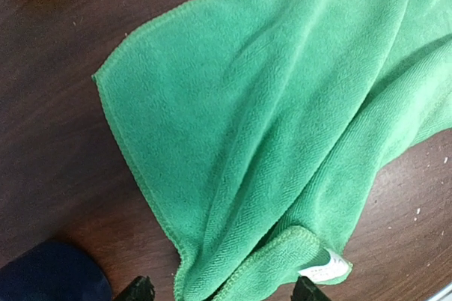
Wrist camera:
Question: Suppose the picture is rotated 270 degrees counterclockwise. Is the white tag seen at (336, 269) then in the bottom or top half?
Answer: Bottom.

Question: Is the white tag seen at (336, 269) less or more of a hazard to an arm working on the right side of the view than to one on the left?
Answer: More.

